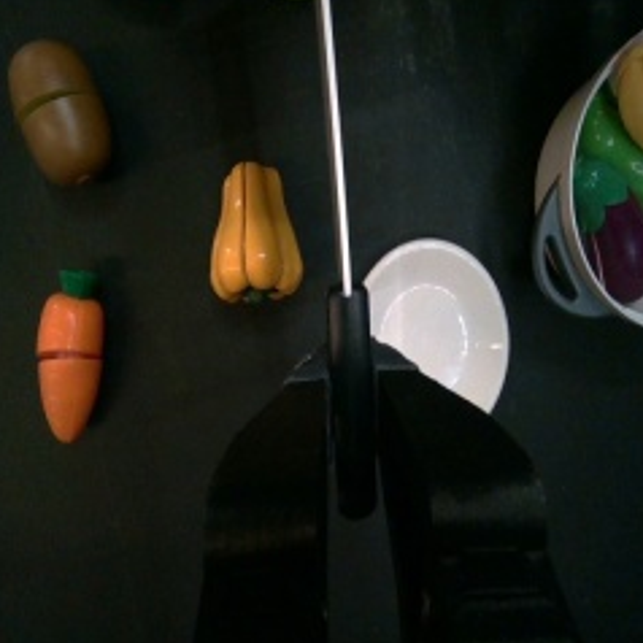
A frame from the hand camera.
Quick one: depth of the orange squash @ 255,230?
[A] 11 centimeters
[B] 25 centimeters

[B]

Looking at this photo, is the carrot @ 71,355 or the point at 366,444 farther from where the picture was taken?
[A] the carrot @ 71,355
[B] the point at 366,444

[A]

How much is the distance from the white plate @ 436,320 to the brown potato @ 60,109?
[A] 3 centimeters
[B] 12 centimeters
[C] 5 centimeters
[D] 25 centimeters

[D]

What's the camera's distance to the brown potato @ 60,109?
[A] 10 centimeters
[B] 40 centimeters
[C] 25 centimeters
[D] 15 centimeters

[C]

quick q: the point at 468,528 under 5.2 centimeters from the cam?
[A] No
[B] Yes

[A]

